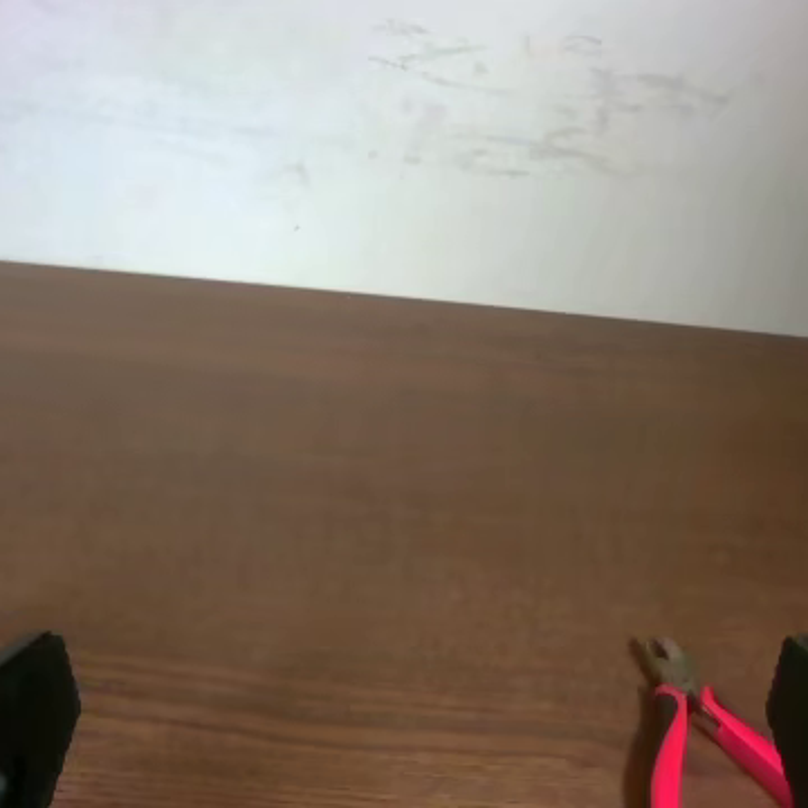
[request] What do the fingertips have to move, sideways, up/down and forward/back, to reach the red handle at (744,741)? Answer in a sentence.
[reply] The gripper-frame move from the fingertips to the red handle at (744,741) is 12.4 cm to the right, 16.1 cm down and 12.6 cm forward.
